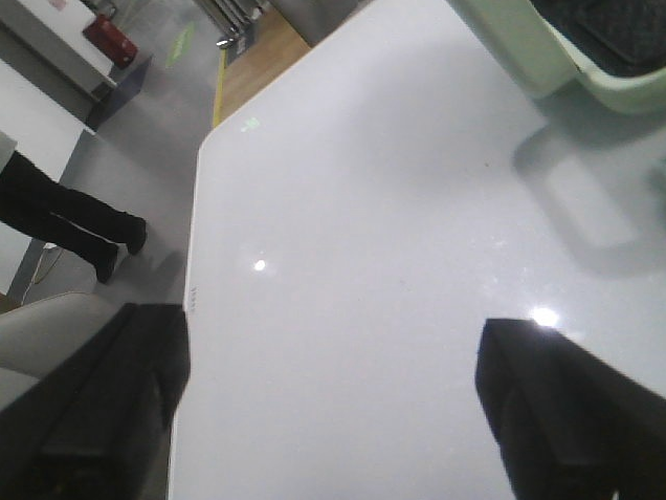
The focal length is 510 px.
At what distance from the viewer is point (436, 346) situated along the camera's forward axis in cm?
38.2

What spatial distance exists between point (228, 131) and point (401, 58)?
0.342 m

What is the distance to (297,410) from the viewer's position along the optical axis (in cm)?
43.3

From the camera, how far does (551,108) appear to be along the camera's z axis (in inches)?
17.18

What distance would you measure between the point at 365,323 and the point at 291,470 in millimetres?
126

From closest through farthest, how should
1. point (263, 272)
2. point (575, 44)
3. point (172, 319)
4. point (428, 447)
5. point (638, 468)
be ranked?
point (638, 468) < point (172, 319) < point (428, 447) < point (575, 44) < point (263, 272)

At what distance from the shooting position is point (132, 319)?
0.099 metres

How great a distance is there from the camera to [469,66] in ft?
1.777

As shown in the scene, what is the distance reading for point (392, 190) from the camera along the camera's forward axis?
508mm

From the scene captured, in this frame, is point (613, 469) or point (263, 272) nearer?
point (613, 469)

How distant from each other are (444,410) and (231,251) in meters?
0.361

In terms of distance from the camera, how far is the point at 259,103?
84.2 centimetres

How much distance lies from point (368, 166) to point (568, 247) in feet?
0.821

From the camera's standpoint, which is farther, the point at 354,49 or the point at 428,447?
the point at 354,49

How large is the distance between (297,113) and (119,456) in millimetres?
698

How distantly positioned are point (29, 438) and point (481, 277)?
35.4cm

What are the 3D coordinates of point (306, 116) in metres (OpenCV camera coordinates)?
(-0.037, -0.186, 0.710)

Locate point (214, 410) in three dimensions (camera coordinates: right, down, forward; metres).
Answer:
(-0.113, 0.152, 0.498)

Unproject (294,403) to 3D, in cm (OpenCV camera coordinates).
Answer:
(-3.2, 12.8, 43.9)

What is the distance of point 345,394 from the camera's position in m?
0.411

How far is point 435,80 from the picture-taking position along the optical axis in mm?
568

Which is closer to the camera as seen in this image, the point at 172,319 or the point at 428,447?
the point at 172,319

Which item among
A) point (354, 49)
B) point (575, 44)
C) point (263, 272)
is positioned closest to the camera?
point (575, 44)
